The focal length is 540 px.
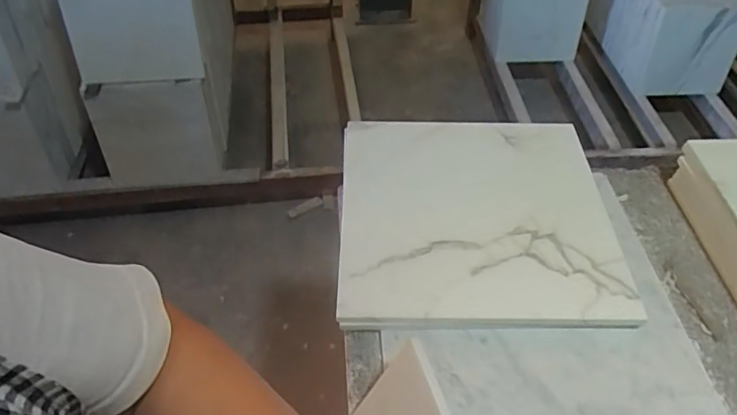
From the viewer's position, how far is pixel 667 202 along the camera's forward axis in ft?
2.18

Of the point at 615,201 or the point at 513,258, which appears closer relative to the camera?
the point at 513,258

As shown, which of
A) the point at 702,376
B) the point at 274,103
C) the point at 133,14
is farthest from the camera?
the point at 274,103

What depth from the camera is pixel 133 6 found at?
1343 millimetres

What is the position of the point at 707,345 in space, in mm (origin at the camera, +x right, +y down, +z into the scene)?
(334, 137, 529)

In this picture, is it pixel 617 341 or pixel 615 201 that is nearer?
pixel 617 341

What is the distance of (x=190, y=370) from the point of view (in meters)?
0.33

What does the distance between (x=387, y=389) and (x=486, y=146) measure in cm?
37.5

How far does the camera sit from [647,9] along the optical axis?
1.70 meters

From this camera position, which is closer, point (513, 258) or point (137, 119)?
point (513, 258)

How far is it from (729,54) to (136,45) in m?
1.72

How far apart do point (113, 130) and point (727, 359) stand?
1409mm

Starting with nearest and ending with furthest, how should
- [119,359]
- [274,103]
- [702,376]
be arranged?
1. [119,359]
2. [702,376]
3. [274,103]

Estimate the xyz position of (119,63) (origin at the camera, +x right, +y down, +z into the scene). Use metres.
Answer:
(-0.659, -0.383, 1.436)

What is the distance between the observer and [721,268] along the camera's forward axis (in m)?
0.58

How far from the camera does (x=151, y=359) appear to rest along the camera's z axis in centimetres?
30.0

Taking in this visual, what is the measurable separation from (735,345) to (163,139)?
1.35 metres

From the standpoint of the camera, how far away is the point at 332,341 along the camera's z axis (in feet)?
4.59

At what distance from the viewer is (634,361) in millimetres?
510

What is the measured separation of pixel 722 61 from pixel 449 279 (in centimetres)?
158.3

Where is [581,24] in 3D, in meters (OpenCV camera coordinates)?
(0.716, -0.616, 1.807)

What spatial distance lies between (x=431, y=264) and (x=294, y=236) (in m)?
1.10

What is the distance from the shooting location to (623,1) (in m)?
1.75
